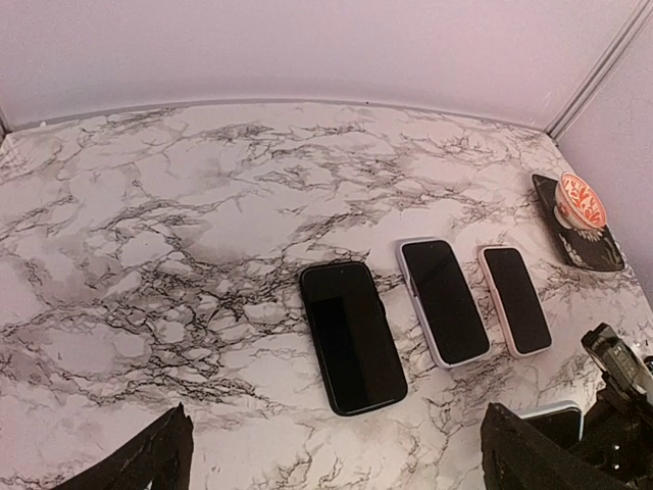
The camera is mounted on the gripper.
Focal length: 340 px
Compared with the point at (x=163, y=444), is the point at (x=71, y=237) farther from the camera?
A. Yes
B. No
A
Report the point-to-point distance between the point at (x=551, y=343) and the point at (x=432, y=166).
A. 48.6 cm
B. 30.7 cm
B
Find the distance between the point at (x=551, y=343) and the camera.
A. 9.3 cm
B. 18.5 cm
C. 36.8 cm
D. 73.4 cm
C
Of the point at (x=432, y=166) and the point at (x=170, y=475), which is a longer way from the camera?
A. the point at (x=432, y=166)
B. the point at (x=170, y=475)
A
